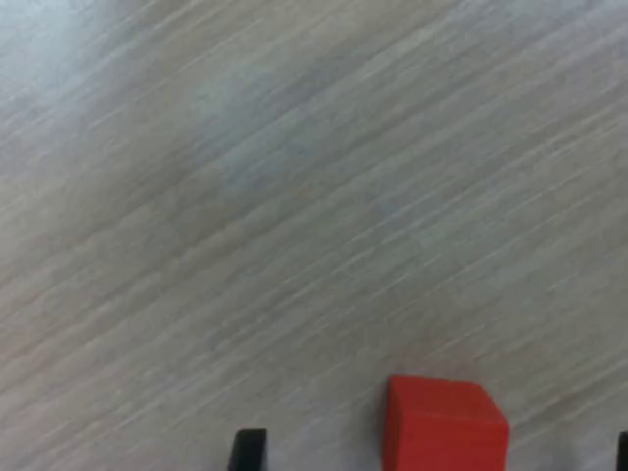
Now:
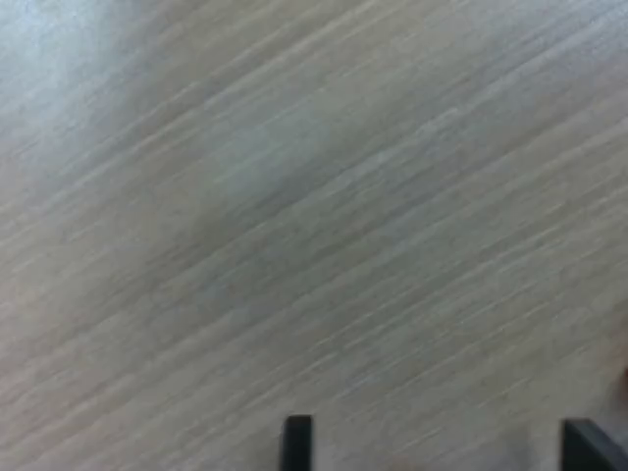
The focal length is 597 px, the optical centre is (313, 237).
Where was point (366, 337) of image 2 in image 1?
[405, 231]
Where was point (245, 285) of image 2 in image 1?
[276, 176]
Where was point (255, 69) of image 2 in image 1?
out of view
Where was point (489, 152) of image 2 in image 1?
[539, 27]
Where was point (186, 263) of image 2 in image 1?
[214, 153]
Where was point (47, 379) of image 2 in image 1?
[67, 278]
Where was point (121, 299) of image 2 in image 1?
[144, 193]
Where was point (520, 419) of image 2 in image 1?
[568, 317]
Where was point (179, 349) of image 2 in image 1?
[206, 246]
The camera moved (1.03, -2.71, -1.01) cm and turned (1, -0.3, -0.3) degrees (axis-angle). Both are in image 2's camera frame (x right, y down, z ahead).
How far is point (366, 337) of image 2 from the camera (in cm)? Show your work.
Match in image 1: (405, 231)
Lens distortion: small
Without the rotation = (405, 231) rotated by (-1, 0.3, 0.3) degrees = (408, 242)
Parallax in y = 242 - 337 = -95 px
Pixels from centre = 242 - 237 = 5 px
Depth = (focal length · move down - pixels from centre · move ahead) / parallax = (597 · (-2.71) - 5 · (-1.01)) / (-95) = (-1617.87 - (-5.05)) / (-95) = -1612.82 / (-95) = 17.0 cm
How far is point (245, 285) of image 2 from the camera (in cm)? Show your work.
Match in image 1: (276, 176)
Lens distortion: small
Without the rotation = (276, 176) rotated by (-1, 0.3, 0.3) degrees = (279, 186)
Parallax in y = 186 - 285 = -99 px
Pixels from centre = 186 - 237 = -51 px
Depth = (focal length · move down - pixels from centre · move ahead) / parallax = (597 · (-2.71) - (-51) · (-1.01)) / (-99) = (-1617.87 - 51.51) / (-99) = -1669.38 / (-99) = 16.9 cm
